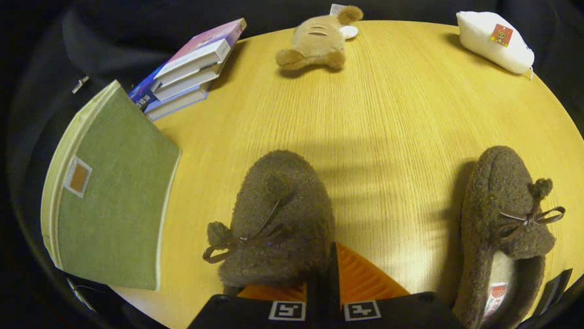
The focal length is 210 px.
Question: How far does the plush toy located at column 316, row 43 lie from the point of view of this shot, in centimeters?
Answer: 29.8

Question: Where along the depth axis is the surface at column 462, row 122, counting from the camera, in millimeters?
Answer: 208

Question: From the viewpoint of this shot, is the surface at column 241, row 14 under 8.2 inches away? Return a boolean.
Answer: false

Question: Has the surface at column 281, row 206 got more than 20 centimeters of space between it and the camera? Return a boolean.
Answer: false

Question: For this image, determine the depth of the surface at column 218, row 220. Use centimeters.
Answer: 24.4

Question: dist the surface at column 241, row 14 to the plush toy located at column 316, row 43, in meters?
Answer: 0.425

